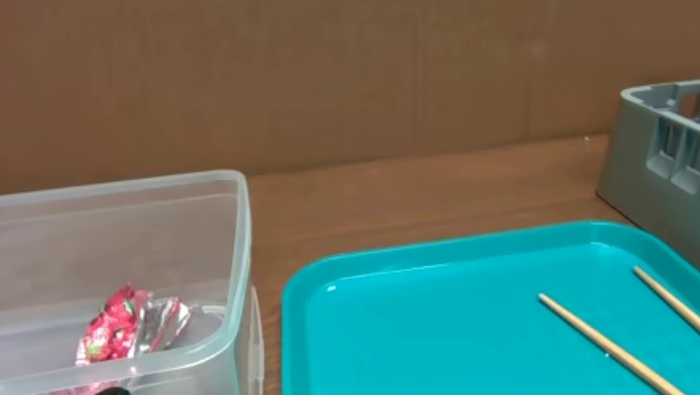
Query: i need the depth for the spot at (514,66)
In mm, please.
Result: Approximately 600 mm.
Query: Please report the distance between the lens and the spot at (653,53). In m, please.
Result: Approximately 0.616 m.
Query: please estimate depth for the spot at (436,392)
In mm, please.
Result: Approximately 298 mm.
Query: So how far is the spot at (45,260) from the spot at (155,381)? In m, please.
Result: Approximately 0.212 m.
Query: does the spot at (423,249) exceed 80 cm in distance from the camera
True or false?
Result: False.
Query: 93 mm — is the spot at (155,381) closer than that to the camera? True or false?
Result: False.
